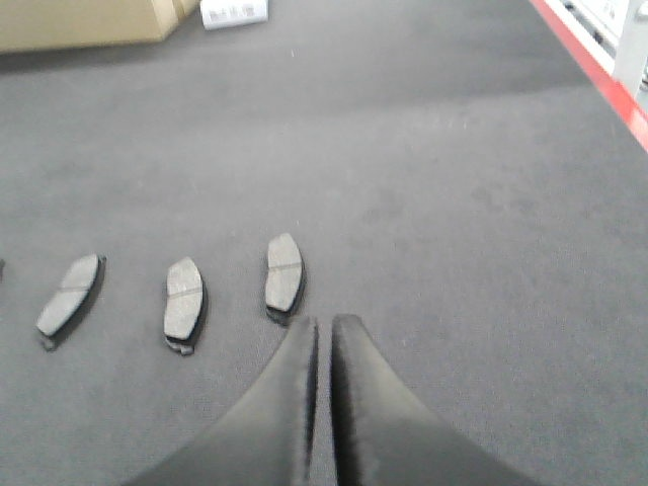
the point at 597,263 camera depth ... 17.9 inches.
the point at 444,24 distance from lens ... 37.3 inches.
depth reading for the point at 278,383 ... 3.7 inches.
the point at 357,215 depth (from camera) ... 21.6 inches.
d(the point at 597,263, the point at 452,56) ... 19.6 inches.
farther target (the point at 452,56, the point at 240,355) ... The point at 452,56.
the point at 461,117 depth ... 26.8 inches.
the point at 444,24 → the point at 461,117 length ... 14.0 inches.
